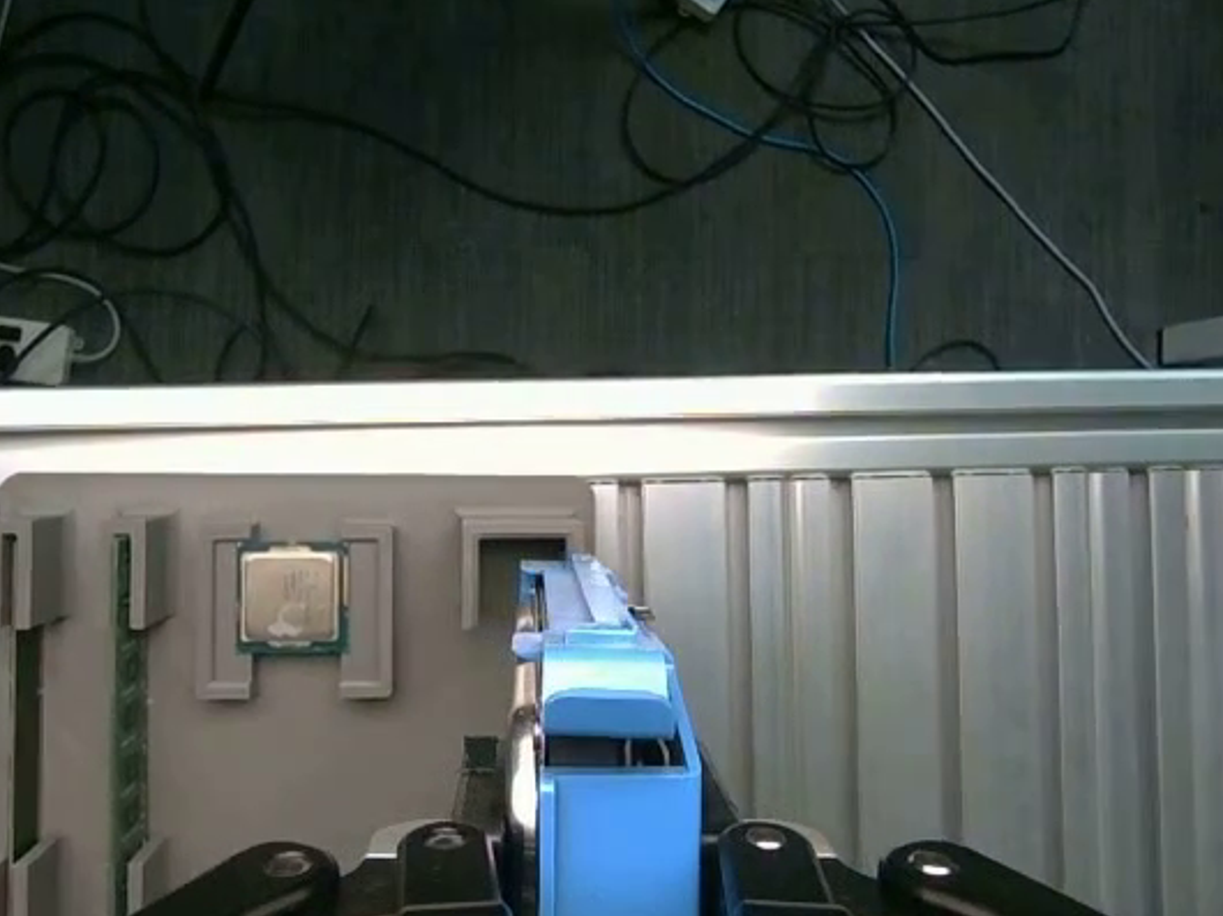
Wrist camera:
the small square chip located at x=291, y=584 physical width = 3.4 cm
